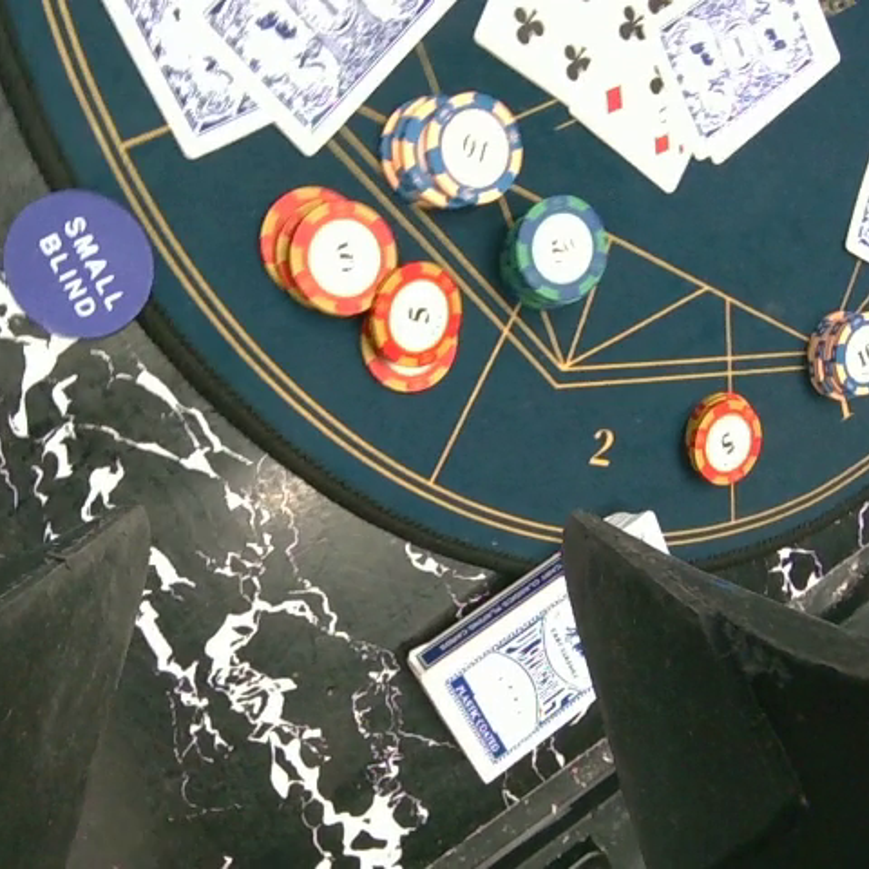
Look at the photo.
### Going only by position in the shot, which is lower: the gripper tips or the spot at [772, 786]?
the spot at [772, 786]

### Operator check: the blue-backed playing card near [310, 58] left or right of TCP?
left

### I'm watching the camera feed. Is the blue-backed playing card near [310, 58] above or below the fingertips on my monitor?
above

